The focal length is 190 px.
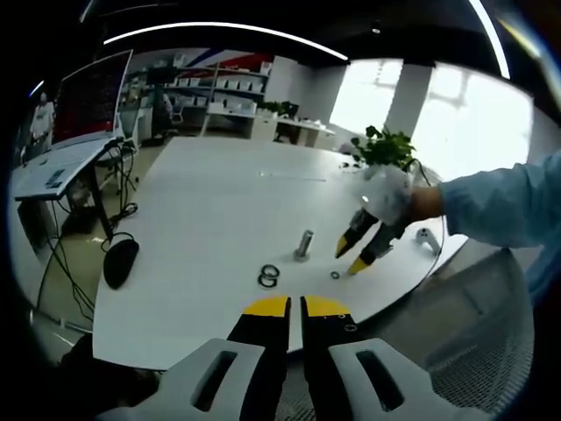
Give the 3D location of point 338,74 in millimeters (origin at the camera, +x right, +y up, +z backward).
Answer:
(1357, 3960, -4048)

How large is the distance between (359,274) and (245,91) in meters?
5.634

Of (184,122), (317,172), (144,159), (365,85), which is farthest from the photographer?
(184,122)

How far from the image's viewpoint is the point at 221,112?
2.452 metres

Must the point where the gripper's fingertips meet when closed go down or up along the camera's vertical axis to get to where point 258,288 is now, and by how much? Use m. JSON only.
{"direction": "down", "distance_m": 0.084}

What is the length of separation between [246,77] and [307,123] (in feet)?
8.736

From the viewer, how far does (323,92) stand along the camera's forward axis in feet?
15.374

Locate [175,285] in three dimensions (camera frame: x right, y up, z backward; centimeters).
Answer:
(-20.4, -12.7, -26.6)

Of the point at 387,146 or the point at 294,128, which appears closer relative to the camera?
the point at 387,146

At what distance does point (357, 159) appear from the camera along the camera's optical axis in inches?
40.17

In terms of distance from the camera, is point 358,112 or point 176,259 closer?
point 176,259

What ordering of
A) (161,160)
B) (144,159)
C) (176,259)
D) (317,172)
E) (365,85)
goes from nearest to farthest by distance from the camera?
1. (176,259)
2. (161,160)
3. (317,172)
4. (144,159)
5. (365,85)

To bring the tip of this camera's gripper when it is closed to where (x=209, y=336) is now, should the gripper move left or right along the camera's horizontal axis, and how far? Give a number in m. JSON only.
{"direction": "left", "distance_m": 0.120}

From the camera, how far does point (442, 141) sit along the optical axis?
1.949 meters

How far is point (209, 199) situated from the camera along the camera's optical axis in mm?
503

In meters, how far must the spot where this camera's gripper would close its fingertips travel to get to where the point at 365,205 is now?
0.169

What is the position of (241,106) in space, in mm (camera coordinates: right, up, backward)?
(-925, 2008, -2980)

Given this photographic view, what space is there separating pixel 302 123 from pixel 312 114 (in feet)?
6.894

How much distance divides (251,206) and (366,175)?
85.9 cm

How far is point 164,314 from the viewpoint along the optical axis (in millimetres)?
216

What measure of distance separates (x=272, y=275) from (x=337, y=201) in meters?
0.436

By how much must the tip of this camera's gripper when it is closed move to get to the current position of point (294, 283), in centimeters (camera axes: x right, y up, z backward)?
(1.0, -8.5, -21.9)

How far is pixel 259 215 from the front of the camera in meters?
0.501

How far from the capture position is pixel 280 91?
4859 mm

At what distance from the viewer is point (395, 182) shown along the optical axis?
21.0 centimetres

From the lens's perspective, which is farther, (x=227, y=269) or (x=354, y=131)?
(x=354, y=131)

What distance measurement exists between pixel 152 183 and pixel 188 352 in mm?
541
